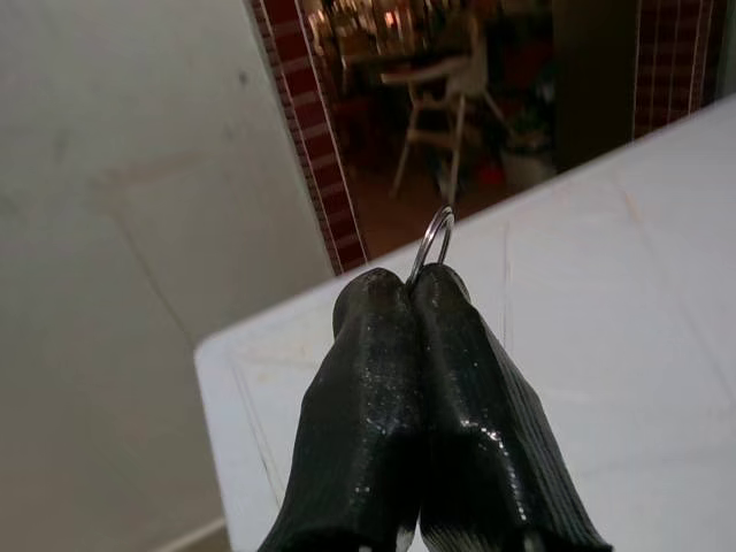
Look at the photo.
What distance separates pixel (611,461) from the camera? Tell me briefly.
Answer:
About 23.1 cm.
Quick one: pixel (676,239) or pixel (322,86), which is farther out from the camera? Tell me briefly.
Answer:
Pixel (322,86) is the more distant one.
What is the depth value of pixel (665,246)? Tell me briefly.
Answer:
Somewhere near 39.4 cm.
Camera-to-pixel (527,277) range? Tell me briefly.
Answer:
I'd say 40.3 cm.
